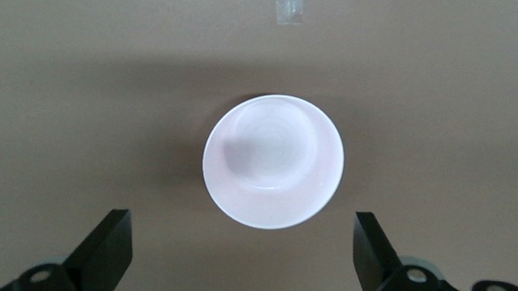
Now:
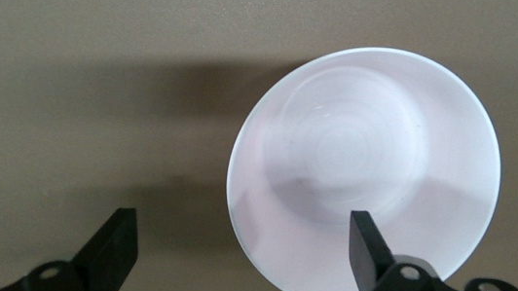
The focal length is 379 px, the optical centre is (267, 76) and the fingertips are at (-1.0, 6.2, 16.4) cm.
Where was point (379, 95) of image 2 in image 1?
[292, 116]
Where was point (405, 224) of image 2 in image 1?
[301, 188]
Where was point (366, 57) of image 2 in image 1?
[284, 98]
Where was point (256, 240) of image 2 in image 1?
[217, 190]
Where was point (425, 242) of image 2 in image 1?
[307, 198]
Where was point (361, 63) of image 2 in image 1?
[282, 99]
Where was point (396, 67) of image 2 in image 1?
[301, 105]
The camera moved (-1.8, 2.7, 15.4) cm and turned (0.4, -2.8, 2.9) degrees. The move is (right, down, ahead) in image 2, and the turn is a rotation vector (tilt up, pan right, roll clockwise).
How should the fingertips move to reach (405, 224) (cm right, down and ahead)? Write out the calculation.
In image 1: (301, 188)
Lens distortion: small
With the camera's turn undone = (301, 188) rotated by (-0.4, 2.8, -2.9) degrees = (326, 189)
Shift in x = 326 - 405 = -79 px
Pixels from centre = 326 - 267 = 59 px
Depth = (focal length * move right - pixels from centre * move ahead) / shift = (379 * (-1.8) - 59 * 15.4) / (-79) = (-682.2 - 908.6) / (-79) = -1590.8 / (-79) = 20.1 cm
Right of the camera = (x - centre x) * depth / focal length = (405 - 267) * 20.1 / 379 = 7.3 cm
Down from the camera = (y - centre y) * depth / focal length = (224 - 76) * 20.1 / 379 = 7.8 cm
From the fingertips = (right, down, depth) - fingertips = (7.3, 7.8, 20.1) - (-1.0, 6.2, 16.4) = (8.3, 1.6, 3.7) cm
Between the fingers? no
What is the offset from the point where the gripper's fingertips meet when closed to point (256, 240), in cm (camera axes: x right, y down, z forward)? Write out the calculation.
In image 1: (217, 190)
Lens distortion: small
With the camera's turn undone = (217, 190) rotated by (-0.4, 2.8, -2.9) degrees = (242, 194)
Shift in y = 194 - 240 = -46 px
Pixels from centre = 194 - 76 = 118 px
Depth = (focal length * move down - pixels from centre * move ahead) / shift = (379 * 2.7 - 118 * 15.4) / (-46) = (1023.3 - 1817.2) / (-46) = -793.9 / (-46) = 17.3 cm
Right of the camera = (x - centre x) * depth / focal length = (256 - 267) * 17.3 / 379 = -0.5 cm
Down from the camera = (y - centre y) * depth / focal length = (240 - 76) * 17.3 / 379 = 7.5 cm
From the fingertips = (right, down, depth) - fingertips = (-0.5, 7.5, 17.3) - (-1.0, 6.2, 16.4) = (0.5, 1.3, 0.9) cm
Between the fingers? maybe
